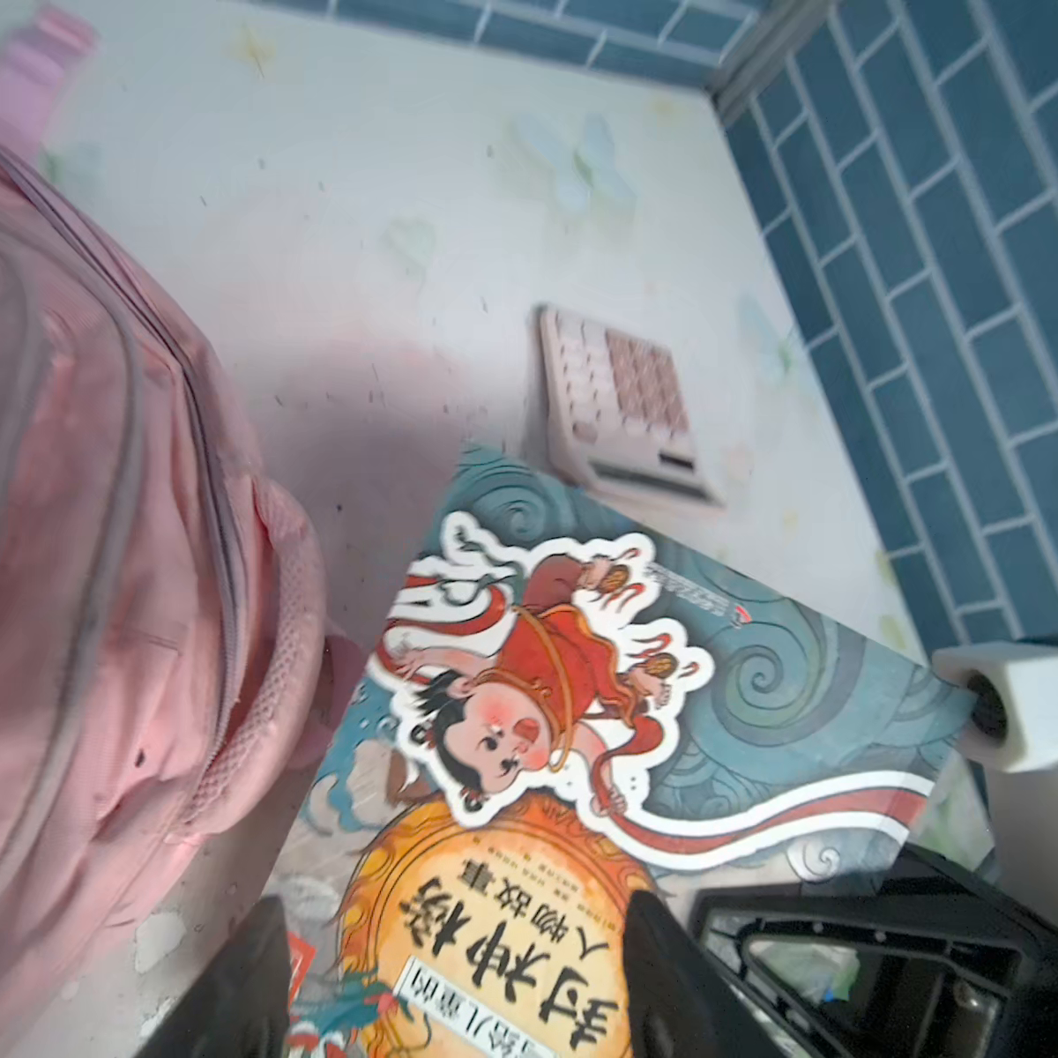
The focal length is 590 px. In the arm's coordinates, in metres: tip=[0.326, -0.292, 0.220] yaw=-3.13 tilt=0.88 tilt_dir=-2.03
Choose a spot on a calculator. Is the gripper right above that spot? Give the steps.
Calculator: pixel (623, 446)
Spot straight below the gripper: (228, 825)
Offset right in the picture ≈ 0.220 m
Offset up in the picture ≈ 0.209 m
Picture right, in the arm's axes = (cos(yaw), sin(yaw)) = (cos(-3.13), sin(-3.13)) = (-1.000, -0.012)
Picture up, in the arm's axes = (-sin(yaw), cos(yaw)) = (0.012, -1.000)
Move = offset right * picture right + offset up * picture up = 0.220 * (-1.000, -0.012) + 0.209 * (0.012, -1.000) = (-0.217, -0.212) m
Goal = tip + move = (0.326, -0.292) + (-0.217, -0.212) = (0.109, -0.504) m
Length of the move = sqrt((-0.217)^2 + (-0.212)^2) = 0.303 m
Lined up (within 0.02 m)? 0.303 >= 0.02, so no
